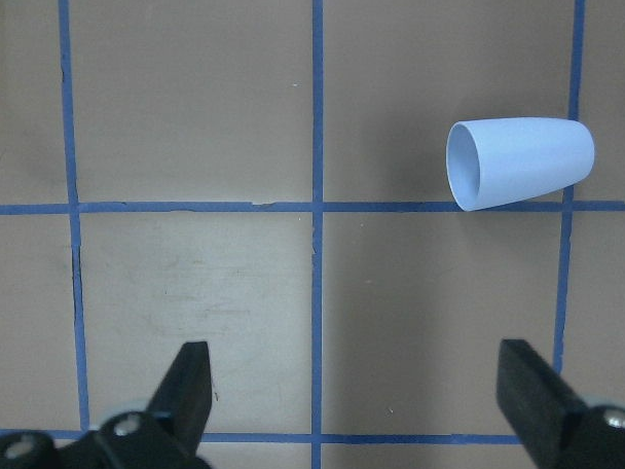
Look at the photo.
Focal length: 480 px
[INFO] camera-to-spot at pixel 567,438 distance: 0.10 meters
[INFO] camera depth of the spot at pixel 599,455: 0.09 meters
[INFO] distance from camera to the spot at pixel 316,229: 0.46 meters
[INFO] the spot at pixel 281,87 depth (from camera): 0.45 meters
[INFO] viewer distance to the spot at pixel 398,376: 0.48 meters
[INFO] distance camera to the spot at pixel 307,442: 0.49 meters
